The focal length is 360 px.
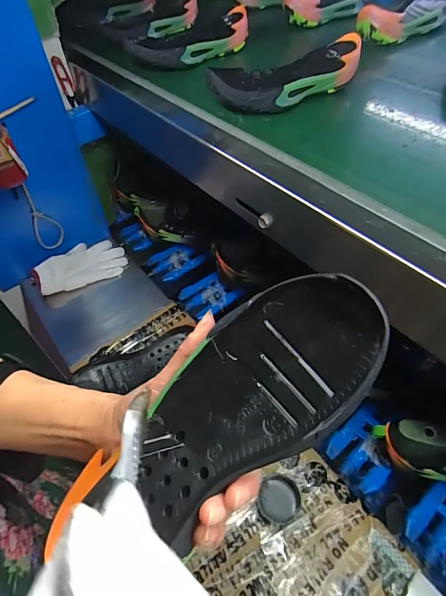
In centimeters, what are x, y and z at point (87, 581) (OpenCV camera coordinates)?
(-5.4, 11.2, 14.9)

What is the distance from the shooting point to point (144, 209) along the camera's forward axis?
83.8 cm

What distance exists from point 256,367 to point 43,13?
692 millimetres

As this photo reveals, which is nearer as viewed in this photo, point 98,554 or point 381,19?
point 98,554

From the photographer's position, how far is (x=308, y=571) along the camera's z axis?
0.494 metres

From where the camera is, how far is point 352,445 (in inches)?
24.59

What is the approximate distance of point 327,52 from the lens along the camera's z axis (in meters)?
0.525

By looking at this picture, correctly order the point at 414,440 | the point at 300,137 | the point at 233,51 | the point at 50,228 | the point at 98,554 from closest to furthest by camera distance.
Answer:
the point at 98,554
the point at 300,137
the point at 414,440
the point at 233,51
the point at 50,228

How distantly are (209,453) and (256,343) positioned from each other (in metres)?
0.075

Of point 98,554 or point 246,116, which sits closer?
point 98,554

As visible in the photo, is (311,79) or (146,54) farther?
(146,54)

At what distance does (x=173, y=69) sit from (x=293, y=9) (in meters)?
0.299

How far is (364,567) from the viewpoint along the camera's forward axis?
0.495 metres

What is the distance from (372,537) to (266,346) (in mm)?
434

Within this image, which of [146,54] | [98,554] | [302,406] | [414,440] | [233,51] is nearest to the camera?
[98,554]

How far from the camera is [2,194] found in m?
0.686

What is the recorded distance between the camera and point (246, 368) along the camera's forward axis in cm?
24.5

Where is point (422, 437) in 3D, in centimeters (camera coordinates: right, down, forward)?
(26.8, 18.6, 50.7)

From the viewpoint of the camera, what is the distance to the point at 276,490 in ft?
1.759

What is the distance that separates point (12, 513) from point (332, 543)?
0.402 metres

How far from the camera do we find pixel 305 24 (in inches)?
27.52

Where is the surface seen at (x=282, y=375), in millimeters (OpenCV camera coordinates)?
(37, 48, 233)

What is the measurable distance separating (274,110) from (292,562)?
60.0 cm
